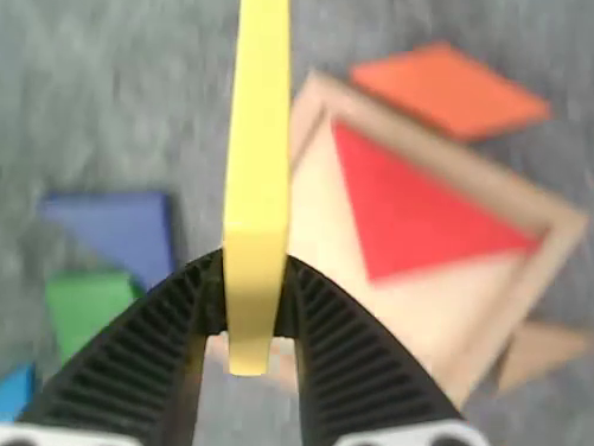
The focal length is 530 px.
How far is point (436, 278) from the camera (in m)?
0.219
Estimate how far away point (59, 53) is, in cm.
20.0
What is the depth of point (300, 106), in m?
0.200
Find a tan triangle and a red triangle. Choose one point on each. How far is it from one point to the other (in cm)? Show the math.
Tan triangle: at (542, 346), depth: about 22.5 cm
Red triangle: at (415, 224), depth: about 20.8 cm
Difference in the image plane: about 7.7 cm
Depth difference = 22.5 - 20.8 = 1.7 cm
Straight-line distance = sqrt(difference in the image plane^2 + depth difference^2) = sqrt(7.7^2 + 1.7^2) = 7.9 cm
